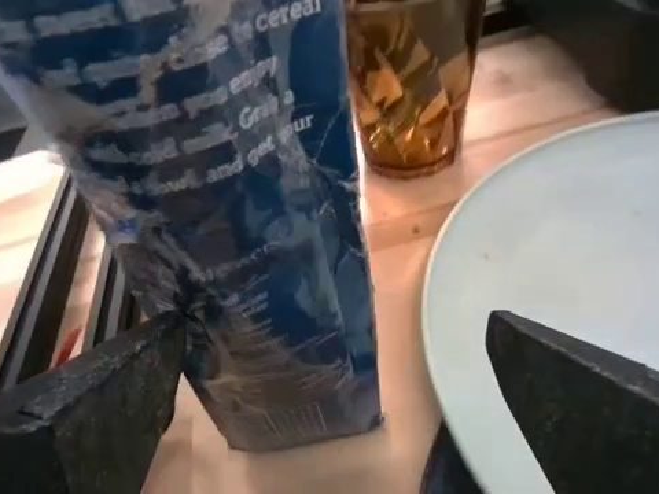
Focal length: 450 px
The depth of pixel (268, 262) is 0.10m.
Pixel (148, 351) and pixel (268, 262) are 0.03m apart.
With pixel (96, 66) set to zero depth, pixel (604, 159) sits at 0.18m.
